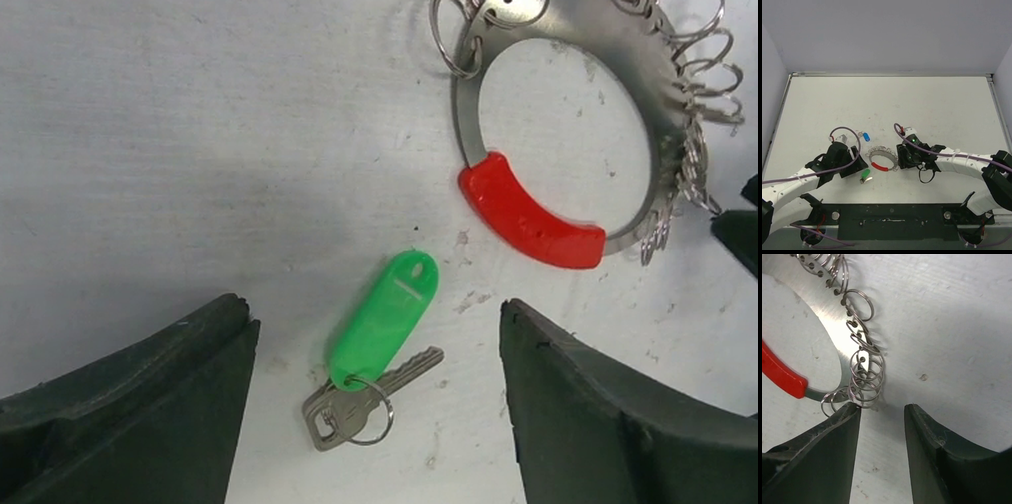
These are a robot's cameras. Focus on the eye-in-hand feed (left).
Question: Lateral offset, tool tip to the green key seen at 382,316 (metres)?
Answer: Around 0.002 meters right.

Question: find the forward offset of the green key seen at 382,316 from the fingertips along the gripper's pointing direction
I need it in metres.
Answer: 0.012 meters along the approach axis.

